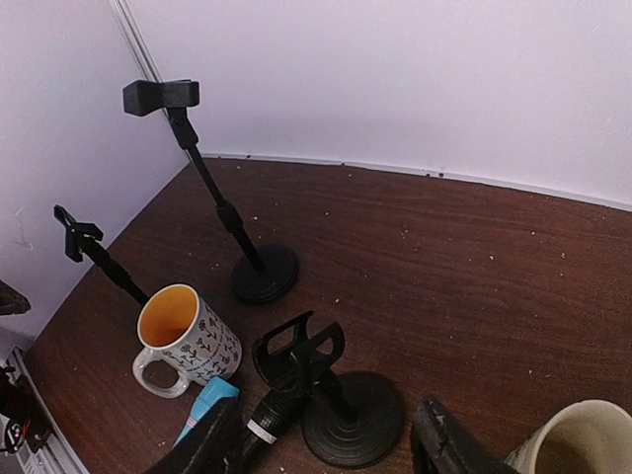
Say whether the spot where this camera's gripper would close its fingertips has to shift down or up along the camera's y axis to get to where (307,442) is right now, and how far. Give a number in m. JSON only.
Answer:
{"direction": "down", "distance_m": 0.170}

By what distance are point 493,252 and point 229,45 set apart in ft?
2.06

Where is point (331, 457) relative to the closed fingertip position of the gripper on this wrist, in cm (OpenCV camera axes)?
(0.9, 17.6, 20.2)

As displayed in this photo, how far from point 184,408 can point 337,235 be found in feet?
1.14

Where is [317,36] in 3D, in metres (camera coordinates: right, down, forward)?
(-0.006, -0.344, 0.512)

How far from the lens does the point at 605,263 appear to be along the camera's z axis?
0.36m

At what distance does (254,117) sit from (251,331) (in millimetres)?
487

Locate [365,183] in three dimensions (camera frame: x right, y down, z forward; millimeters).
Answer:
(83, -95, 612)

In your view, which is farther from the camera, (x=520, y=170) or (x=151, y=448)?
(x=520, y=170)

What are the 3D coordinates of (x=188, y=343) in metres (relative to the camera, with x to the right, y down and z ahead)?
(-0.141, 0.115, 0.324)

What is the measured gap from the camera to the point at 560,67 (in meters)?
0.35

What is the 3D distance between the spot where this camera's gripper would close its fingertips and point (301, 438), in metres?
0.29

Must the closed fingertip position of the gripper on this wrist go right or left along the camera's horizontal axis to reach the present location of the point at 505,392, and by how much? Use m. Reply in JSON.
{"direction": "right", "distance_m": 0.201}

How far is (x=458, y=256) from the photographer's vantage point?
447 mm

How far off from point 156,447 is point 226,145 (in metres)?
0.71

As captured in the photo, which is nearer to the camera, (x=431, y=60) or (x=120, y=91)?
(x=431, y=60)

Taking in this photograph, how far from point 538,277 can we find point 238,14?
682 mm

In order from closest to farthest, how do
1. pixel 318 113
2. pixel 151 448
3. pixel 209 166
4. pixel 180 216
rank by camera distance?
pixel 151 448
pixel 318 113
pixel 180 216
pixel 209 166

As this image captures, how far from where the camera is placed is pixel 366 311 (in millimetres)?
425

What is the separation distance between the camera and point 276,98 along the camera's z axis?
0.65 metres

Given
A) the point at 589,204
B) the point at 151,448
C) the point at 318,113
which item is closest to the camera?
the point at 151,448

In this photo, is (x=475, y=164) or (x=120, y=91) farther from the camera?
(x=120, y=91)

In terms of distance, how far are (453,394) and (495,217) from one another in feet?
0.94

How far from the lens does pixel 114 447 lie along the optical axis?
0.35 metres

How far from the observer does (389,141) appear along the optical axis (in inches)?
23.89

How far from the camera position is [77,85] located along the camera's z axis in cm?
58.6

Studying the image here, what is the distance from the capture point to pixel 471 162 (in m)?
0.55
